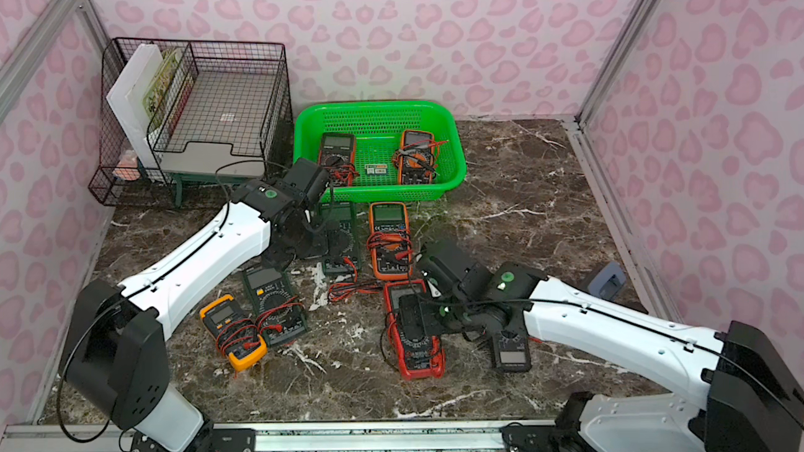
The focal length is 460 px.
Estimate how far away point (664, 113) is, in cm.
98.3
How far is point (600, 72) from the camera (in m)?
1.149
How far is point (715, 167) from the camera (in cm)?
85.9
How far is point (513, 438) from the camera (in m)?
0.757
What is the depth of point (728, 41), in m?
0.821
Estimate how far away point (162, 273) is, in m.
0.482
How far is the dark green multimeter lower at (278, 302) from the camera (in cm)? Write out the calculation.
True size: about 9.2 cm
Opposite edges: (254, 309), (301, 295)
Size in pixels = sqrt((301 - 254)^2 + (309 - 295)^2) = 49 px
Distance = focal length * true size / size in pixels = 460 * 9.2 / 49 = 86.4 cm
